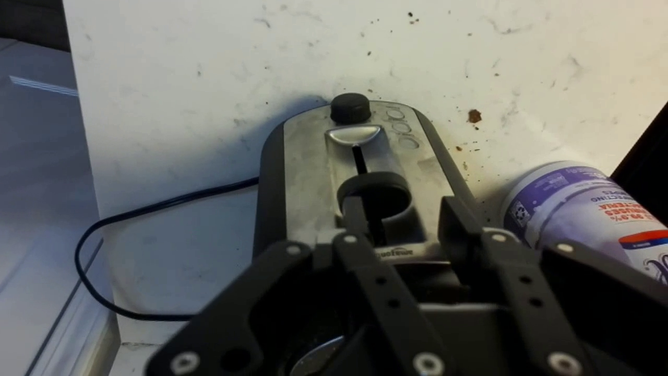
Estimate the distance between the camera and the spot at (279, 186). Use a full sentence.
The camera depth at the spot at (279, 186) is 23.2 cm.

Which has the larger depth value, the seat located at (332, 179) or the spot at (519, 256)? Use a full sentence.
I don't see the seat anywhere in the frame.

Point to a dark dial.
(349, 108)

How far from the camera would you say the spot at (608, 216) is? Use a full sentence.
The distance between the lens and the spot at (608, 216) is 30.3 cm.

